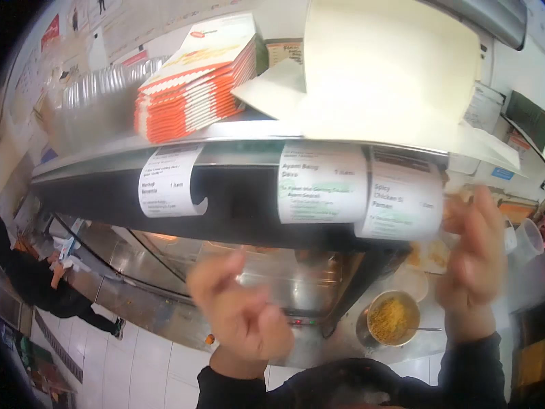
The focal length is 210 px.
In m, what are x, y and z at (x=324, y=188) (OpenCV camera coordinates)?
(0.031, -0.010, 0.124)

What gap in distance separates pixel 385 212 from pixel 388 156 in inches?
1.64

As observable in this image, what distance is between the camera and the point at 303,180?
0.418ft

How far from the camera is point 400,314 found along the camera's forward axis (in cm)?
51.8

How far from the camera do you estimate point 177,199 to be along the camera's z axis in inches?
5.65

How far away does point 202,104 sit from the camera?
0.139m

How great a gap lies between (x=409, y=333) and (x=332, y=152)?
69.6cm

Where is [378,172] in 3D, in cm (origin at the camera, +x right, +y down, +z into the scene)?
(6.7, -2.1, 12.0)

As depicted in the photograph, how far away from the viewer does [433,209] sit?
0.109m

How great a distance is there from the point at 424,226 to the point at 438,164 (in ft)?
0.174

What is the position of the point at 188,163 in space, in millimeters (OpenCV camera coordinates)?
(-62, -30, 144)

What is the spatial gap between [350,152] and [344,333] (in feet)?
2.136

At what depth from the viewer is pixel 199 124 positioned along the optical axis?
142mm

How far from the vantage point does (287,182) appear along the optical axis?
0.426 ft

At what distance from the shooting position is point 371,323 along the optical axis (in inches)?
21.35

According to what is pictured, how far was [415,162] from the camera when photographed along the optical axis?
0.123 metres
